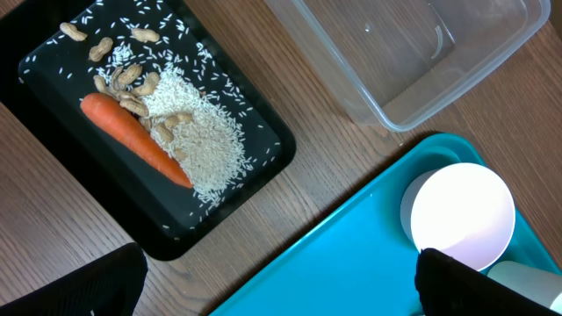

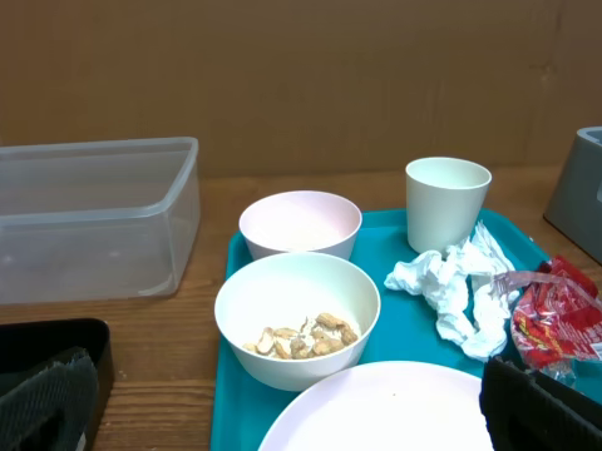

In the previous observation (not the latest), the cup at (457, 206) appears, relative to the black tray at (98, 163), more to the right.
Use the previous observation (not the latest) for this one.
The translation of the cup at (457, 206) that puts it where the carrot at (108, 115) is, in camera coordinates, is 37.8 centimeters to the left, 9.9 centimeters up and 5.3 centimeters back.
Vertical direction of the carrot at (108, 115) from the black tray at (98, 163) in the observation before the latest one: up
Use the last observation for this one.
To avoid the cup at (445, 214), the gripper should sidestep left.
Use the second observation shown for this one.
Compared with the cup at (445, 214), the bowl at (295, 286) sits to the left in the photo.
